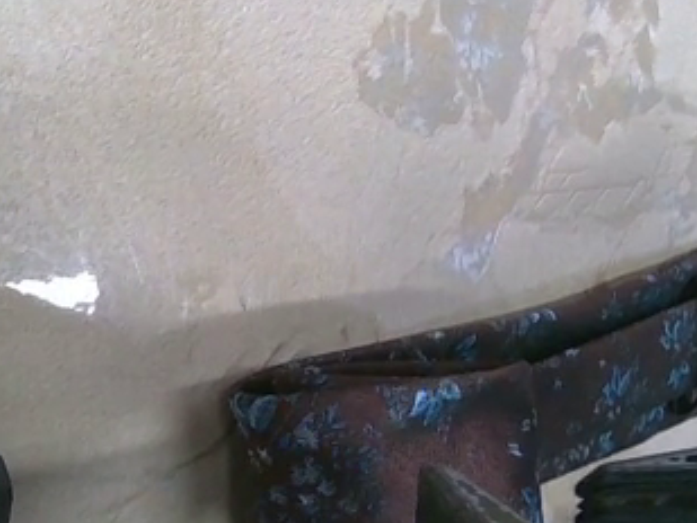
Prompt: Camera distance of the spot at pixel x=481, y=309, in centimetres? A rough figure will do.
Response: 24 centimetres

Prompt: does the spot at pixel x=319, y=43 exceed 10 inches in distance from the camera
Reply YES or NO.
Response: NO

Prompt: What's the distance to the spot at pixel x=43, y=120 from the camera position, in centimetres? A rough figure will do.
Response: 14 centimetres

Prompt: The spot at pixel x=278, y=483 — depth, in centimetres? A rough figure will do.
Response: 16 centimetres

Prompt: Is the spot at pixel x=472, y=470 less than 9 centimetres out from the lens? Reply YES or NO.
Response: NO

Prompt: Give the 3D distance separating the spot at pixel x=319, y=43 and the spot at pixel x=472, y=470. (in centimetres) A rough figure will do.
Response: 9 centimetres

